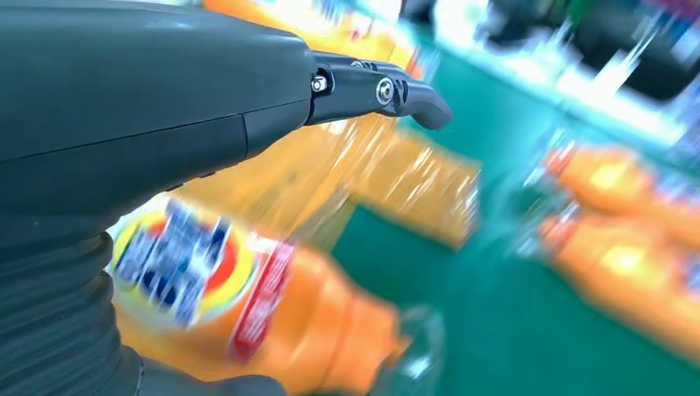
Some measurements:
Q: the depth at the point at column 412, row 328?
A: about 25.7 centimetres
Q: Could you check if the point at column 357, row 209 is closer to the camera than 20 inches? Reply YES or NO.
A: YES
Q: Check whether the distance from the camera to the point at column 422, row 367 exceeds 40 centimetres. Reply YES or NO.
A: NO
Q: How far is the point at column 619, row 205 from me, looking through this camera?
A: about 36.1 centimetres
